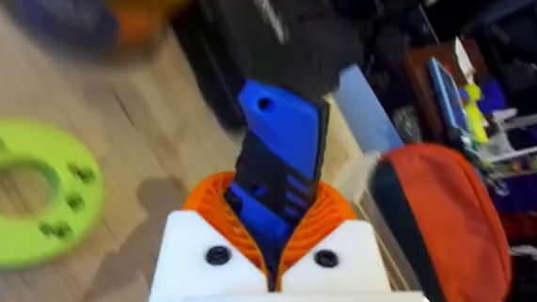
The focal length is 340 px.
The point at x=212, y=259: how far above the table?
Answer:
0.151 m.
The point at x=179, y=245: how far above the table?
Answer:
0.142 m.
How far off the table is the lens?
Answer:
0.243 m.
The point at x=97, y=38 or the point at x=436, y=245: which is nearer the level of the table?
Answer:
The point at x=97, y=38.
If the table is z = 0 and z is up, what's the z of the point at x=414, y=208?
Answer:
0.090 m.
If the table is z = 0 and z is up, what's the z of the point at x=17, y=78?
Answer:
0.000 m.
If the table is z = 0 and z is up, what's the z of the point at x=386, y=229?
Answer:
0.052 m.
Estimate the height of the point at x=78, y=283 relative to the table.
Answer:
0.000 m.
